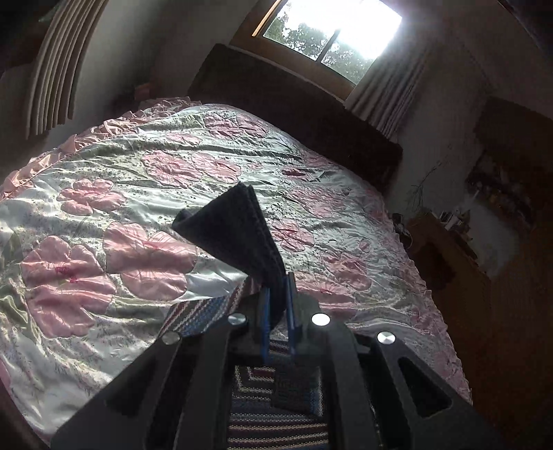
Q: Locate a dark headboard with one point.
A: (297,103)
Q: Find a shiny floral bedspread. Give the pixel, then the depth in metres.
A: (138,193), 0.46 metres
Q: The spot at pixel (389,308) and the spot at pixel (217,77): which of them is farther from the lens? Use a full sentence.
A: Of the spot at pixel (389,308) and the spot at pixel (217,77), the more remote from the camera is the spot at pixel (217,77).
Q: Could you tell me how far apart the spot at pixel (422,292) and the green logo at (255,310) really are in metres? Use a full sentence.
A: No green logo in view, so I can't say.
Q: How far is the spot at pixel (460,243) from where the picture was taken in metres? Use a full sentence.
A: In camera coordinates, the spot at pixel (460,243) has a depth of 1.49 metres.
